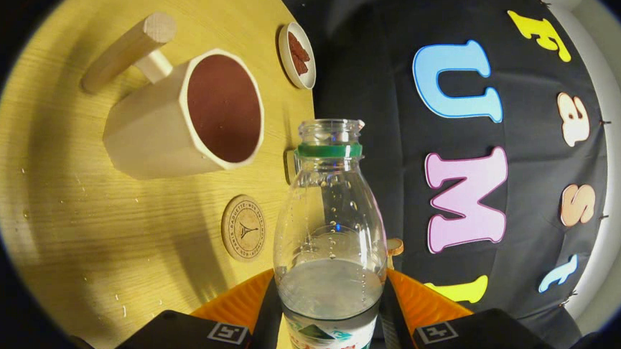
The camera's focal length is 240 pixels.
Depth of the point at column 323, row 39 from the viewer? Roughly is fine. 71cm or so.
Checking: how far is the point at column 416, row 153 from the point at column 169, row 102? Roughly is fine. The distance is about 68cm.
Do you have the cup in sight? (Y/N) Y
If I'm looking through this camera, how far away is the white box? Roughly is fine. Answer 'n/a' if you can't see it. n/a
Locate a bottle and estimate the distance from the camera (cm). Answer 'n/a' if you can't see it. column 329, row 243, 10cm
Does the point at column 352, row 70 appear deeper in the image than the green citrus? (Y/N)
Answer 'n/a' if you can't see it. n/a
